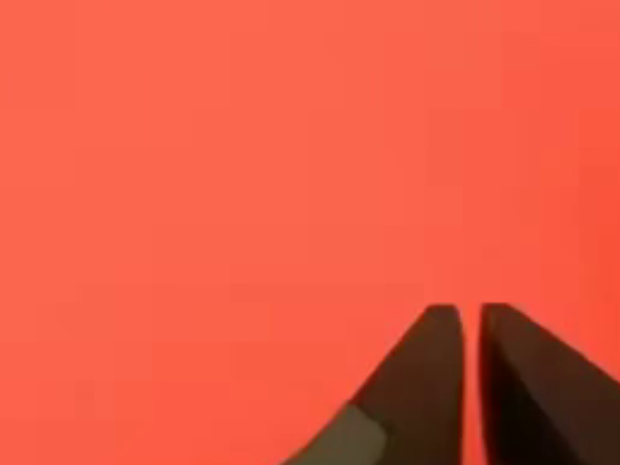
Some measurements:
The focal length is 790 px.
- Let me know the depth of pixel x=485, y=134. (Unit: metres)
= 0.155
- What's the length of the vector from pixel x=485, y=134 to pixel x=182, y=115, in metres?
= 0.062
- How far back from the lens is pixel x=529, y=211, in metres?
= 0.150
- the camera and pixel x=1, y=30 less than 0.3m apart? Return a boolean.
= True
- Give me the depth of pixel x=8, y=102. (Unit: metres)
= 0.169
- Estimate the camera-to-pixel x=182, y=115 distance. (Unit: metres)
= 0.164
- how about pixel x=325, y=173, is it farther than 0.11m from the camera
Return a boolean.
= True
